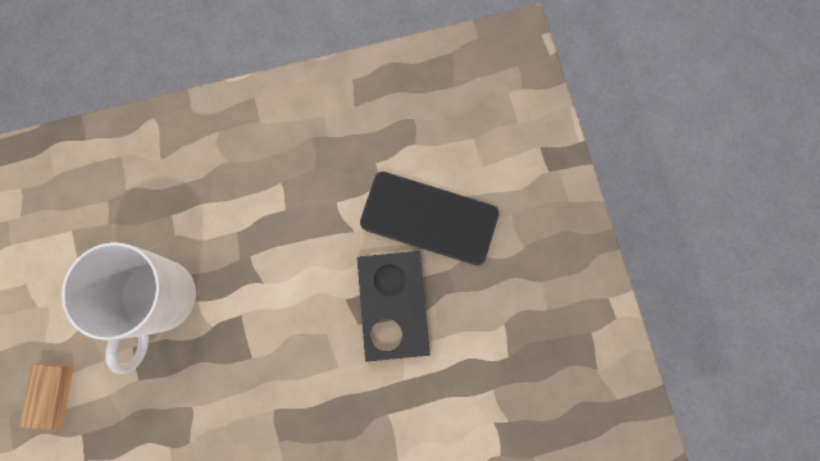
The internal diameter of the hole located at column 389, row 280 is 3.7 centimeters.
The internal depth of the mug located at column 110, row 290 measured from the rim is 10.3 centimeters.
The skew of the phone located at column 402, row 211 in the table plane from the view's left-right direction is 18 deg.
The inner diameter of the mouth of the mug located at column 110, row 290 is 9.0 centimeters.
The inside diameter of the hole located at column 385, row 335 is 3.7 centimeters.
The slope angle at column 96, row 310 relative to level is 87 deg.
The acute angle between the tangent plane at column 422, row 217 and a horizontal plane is 0 deg.
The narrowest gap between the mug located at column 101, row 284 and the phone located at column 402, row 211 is 20.5 centimeters.
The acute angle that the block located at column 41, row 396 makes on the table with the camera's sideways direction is 85 deg.
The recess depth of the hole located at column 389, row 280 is 1.2 centimeters.
